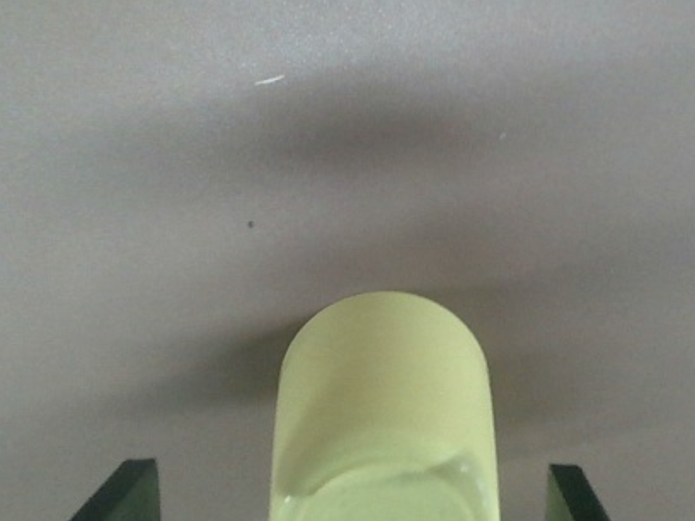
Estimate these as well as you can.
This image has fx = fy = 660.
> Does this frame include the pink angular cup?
No.
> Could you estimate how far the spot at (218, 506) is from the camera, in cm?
25.5
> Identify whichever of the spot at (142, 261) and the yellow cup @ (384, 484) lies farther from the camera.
spot at (142, 261)
